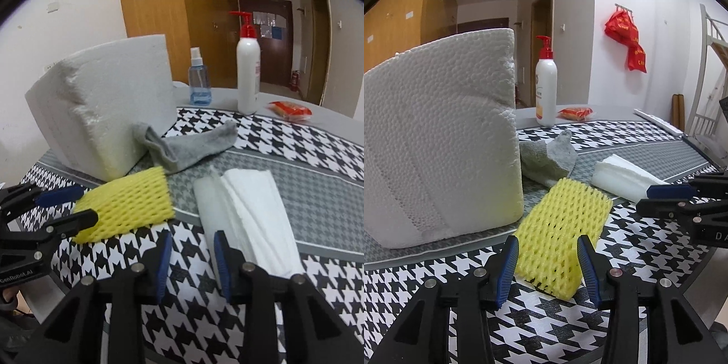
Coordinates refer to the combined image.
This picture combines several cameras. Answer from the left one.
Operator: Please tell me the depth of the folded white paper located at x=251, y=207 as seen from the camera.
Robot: 14.3 centimetres.
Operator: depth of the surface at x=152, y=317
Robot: That's 10.0 centimetres.
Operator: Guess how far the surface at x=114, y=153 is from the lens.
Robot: I'd say 18.6 centimetres.
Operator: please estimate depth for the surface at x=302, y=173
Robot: About 17.1 centimetres from the camera.
